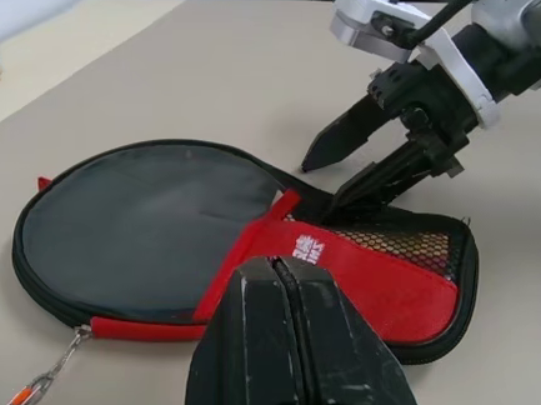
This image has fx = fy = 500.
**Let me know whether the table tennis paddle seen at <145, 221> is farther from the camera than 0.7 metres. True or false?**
false

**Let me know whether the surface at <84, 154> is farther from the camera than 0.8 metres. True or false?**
false

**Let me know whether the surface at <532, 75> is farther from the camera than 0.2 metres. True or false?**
true

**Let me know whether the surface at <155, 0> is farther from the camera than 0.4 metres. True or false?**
true

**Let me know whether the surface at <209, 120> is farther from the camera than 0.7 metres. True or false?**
false

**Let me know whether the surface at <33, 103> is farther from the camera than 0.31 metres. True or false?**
true

